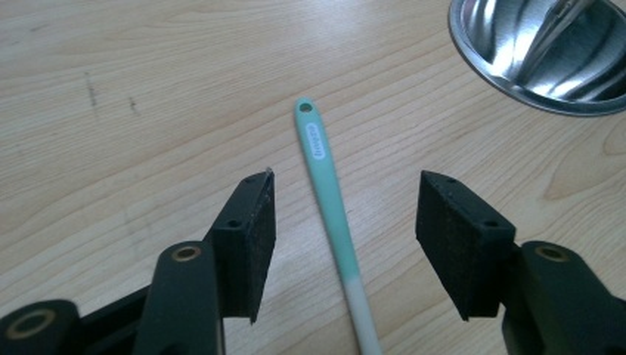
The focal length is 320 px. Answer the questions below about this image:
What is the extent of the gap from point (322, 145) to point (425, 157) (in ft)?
0.204

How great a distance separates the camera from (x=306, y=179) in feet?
0.586

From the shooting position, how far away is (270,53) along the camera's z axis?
21.8 centimetres

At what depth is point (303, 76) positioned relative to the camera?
0.211 metres

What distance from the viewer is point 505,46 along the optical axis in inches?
8.72

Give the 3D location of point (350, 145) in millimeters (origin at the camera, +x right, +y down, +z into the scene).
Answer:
(22, -19, 190)

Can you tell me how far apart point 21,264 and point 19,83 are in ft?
0.386

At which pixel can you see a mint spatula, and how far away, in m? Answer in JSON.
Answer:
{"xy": [328, 200], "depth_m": 0.167}

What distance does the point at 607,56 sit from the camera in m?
0.225

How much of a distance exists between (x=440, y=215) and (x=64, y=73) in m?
0.239

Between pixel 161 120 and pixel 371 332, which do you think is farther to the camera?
pixel 161 120

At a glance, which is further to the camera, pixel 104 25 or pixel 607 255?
pixel 104 25

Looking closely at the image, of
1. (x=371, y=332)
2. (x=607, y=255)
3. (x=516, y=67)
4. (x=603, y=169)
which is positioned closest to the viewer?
(x=371, y=332)

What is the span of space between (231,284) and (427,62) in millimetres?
206

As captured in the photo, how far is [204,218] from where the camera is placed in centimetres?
16.7

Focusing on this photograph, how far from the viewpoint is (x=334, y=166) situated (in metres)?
0.178

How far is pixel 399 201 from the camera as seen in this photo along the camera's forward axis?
0.576ft

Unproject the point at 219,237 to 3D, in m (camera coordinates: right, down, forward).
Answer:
(-0.021, 0.013, 0.070)
